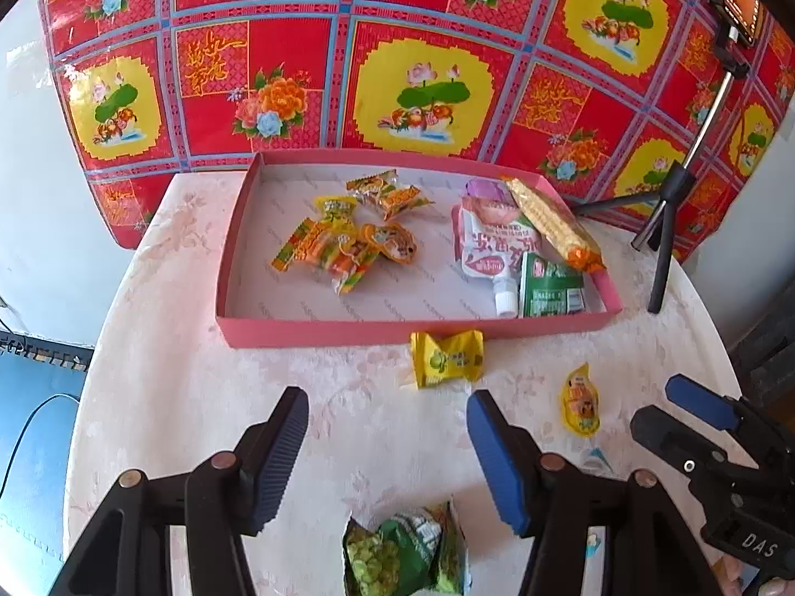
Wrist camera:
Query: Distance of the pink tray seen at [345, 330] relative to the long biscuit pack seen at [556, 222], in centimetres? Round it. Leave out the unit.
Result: 16
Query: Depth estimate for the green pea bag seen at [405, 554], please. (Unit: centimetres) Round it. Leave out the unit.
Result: 11
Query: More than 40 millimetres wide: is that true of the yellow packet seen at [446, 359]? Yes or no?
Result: No.
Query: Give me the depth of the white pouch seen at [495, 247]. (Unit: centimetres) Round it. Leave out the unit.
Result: 22
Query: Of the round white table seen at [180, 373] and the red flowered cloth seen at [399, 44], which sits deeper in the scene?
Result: red flowered cloth
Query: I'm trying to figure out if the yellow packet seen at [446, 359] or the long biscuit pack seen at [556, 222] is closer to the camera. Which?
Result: yellow packet
